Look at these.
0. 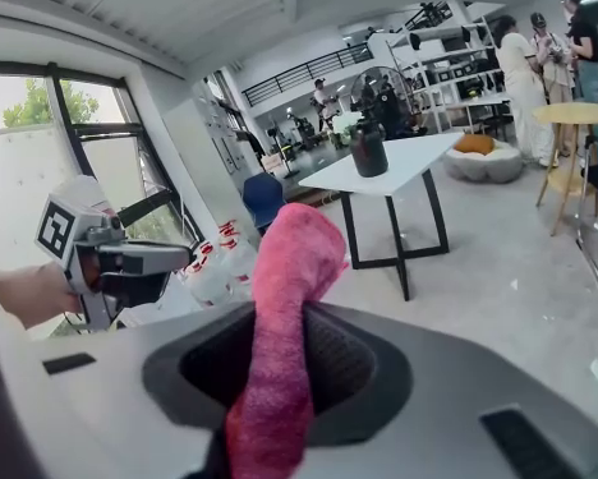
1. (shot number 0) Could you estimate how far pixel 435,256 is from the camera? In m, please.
1.2 m
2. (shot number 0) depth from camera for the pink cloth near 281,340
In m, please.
0.1 m
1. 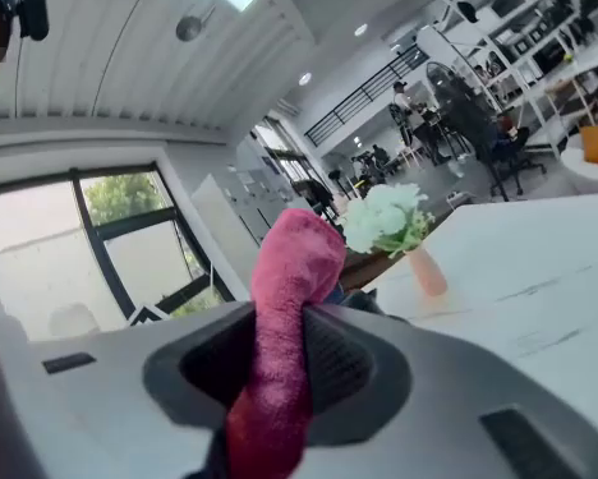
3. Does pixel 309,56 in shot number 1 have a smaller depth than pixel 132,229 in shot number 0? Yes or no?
no
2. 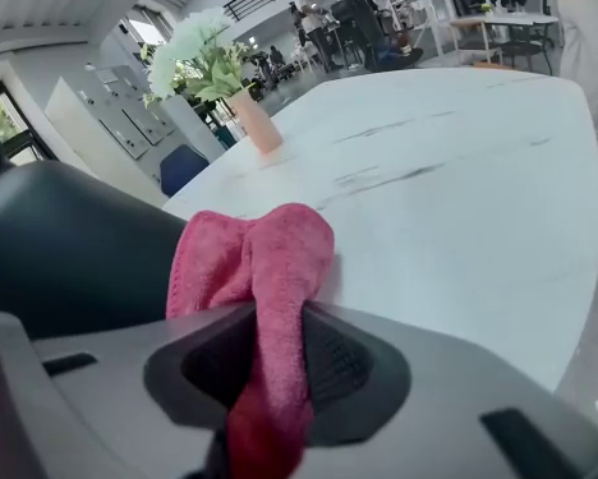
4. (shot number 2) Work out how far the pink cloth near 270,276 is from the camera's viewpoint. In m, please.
0.1 m
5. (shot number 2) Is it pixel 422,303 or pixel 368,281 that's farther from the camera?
pixel 368,281
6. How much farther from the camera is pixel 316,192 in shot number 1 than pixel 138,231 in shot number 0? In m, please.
2.5 m
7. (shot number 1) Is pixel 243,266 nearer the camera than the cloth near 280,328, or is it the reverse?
the cloth near 280,328
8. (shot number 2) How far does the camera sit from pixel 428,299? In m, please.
0.1 m
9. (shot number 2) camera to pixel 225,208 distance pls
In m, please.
0.3 m
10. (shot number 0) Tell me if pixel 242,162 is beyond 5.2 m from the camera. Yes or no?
no
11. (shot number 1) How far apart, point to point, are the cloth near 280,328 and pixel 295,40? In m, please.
3.0 m
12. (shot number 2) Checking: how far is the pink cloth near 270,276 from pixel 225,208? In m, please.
0.2 m
